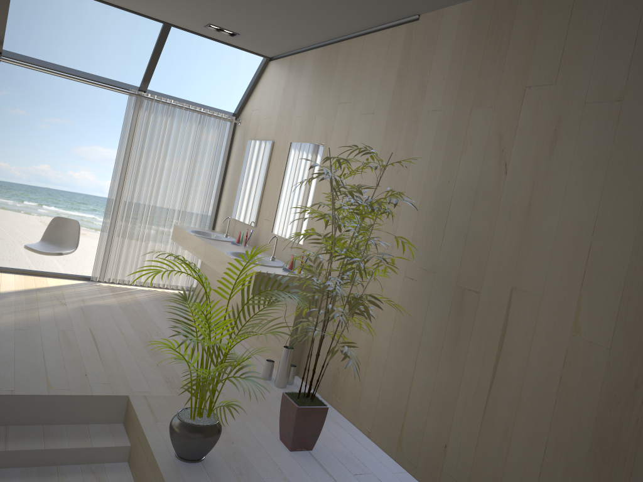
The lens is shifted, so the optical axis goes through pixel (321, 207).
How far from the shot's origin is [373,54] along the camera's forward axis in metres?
4.19

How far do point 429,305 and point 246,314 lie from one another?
229 centimetres

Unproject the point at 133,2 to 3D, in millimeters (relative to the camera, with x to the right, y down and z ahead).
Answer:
(-1682, -1833, 4971)

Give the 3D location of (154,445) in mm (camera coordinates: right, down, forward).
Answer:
(-842, 1204, 2809)

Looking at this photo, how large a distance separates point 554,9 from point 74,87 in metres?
14.6

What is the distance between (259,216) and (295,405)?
2720 mm

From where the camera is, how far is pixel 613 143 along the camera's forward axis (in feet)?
7.86

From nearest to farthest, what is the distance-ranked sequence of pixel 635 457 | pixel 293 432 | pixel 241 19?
pixel 635 457
pixel 293 432
pixel 241 19

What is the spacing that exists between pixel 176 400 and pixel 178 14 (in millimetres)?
3382

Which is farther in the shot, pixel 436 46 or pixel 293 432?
pixel 436 46

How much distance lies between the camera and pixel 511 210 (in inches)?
111

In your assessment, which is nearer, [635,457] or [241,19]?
[635,457]

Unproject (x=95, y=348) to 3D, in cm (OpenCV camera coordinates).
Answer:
(-163, 101, 401)

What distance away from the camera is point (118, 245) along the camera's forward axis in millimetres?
5994

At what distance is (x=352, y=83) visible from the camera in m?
4.40

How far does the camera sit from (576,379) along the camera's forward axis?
235 cm

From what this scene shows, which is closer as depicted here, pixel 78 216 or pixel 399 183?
pixel 399 183

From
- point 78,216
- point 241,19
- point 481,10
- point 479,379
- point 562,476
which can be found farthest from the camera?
point 78,216

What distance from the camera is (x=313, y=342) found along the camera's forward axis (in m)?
3.16

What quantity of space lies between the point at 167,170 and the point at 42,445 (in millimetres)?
3653

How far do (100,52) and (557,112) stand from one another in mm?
14826

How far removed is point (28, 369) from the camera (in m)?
3.40

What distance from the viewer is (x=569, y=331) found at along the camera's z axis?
242 cm
